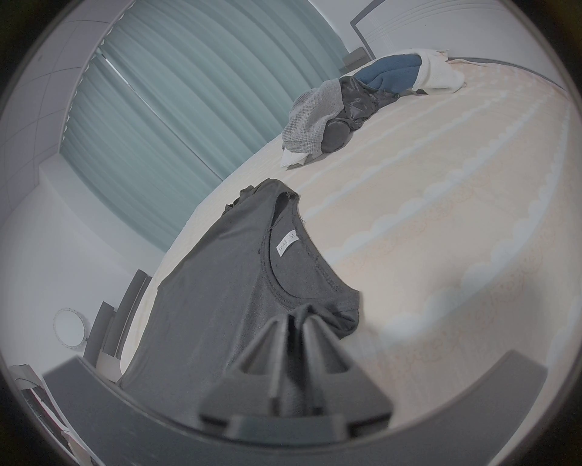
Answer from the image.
Subtracting the depth of the surface at [383, 189] from that of the surface at [185, 252] gives 0.35m.
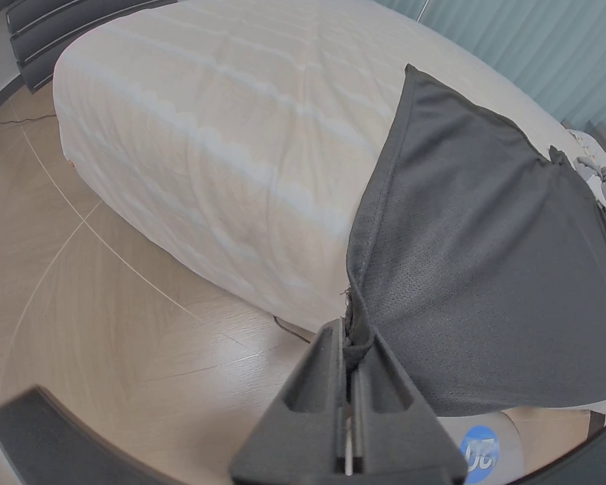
Subtracting the depth of the surface at [443, 261] from that of the surface at [158, 237] gives 0.15m.
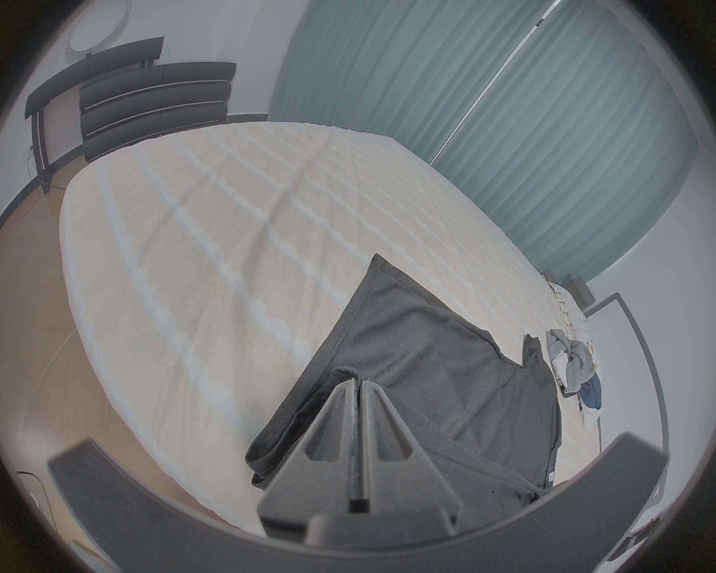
Subtracting the depth of the surface at [196, 288] from that of the surface at [219, 172] gives 0.09m.
